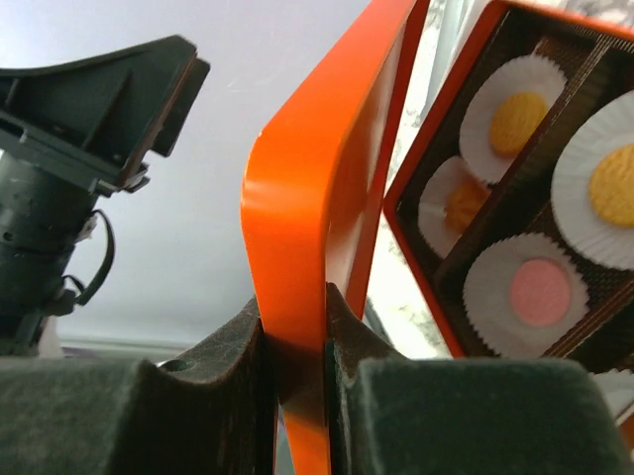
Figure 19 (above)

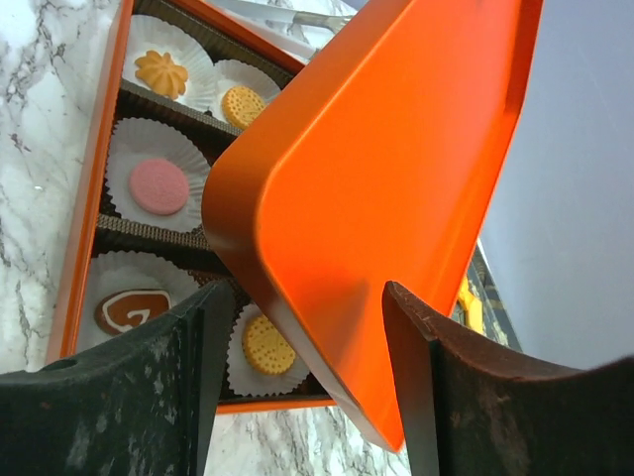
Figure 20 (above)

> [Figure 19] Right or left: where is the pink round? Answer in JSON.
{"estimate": "right"}
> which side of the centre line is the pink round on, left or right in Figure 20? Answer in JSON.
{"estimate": "left"}
